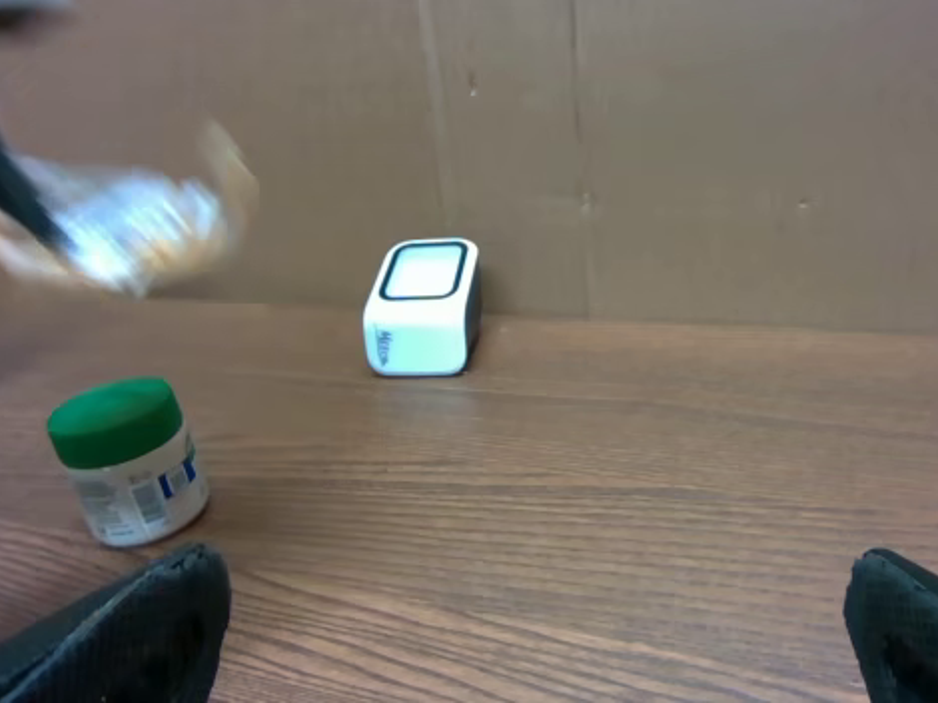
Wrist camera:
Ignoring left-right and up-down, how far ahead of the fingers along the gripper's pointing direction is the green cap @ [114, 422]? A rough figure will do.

0.24 meters in the pointing direction.

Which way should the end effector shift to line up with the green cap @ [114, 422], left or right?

Left, that's it.

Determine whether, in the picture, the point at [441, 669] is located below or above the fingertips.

The point at [441, 669] appears below the fingertips in the picture.

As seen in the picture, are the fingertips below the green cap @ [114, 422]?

Yes.

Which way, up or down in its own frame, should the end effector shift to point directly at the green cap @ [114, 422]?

The gripper should go down.

